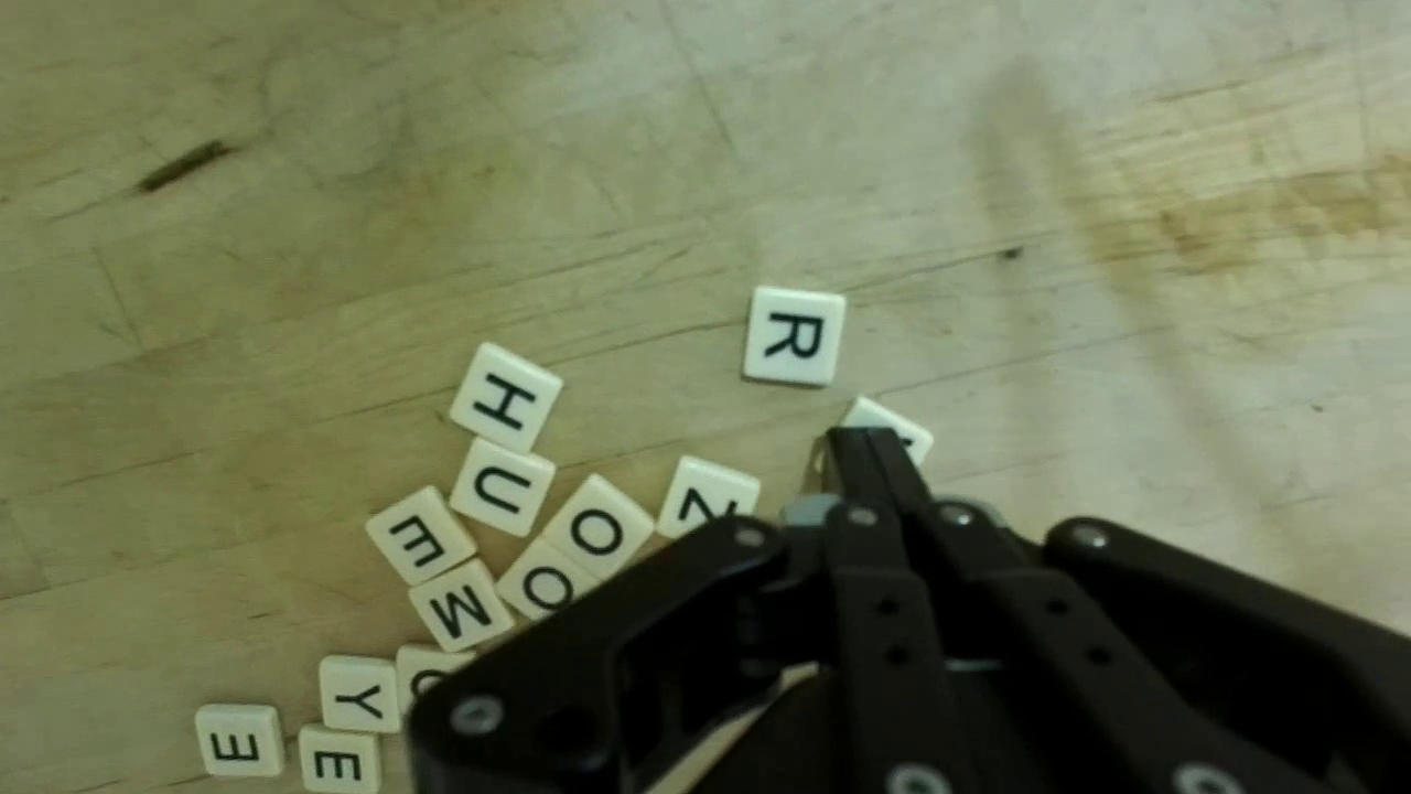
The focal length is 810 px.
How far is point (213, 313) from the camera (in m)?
0.172
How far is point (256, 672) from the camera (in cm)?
19.9
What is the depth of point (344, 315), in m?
0.171
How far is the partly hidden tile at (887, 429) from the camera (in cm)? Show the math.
Real size ≈ 2.0 cm
Edges: (850, 408), (928, 452)
Apparent size = √((928 − 850)² + (452 − 408)²) = 90 px
Depth = focal length × real size / apparent size = 810 × 2.0 / 90 = 18.0 cm
